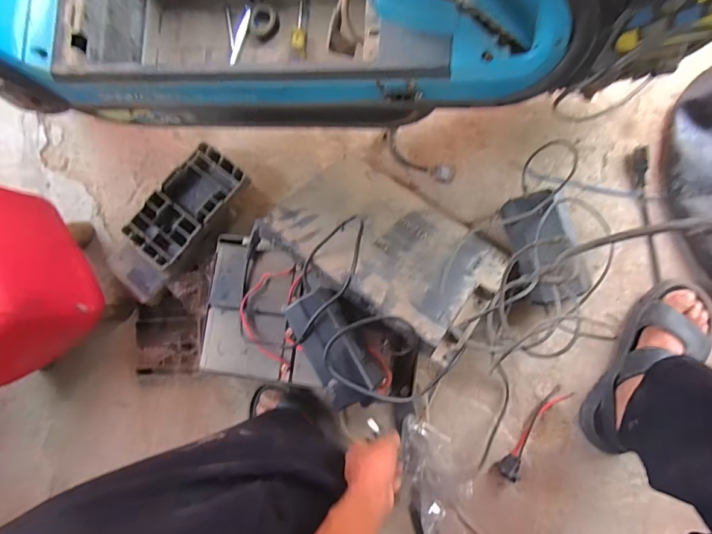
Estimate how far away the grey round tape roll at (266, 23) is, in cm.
66.4
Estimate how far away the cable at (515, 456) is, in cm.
69.0
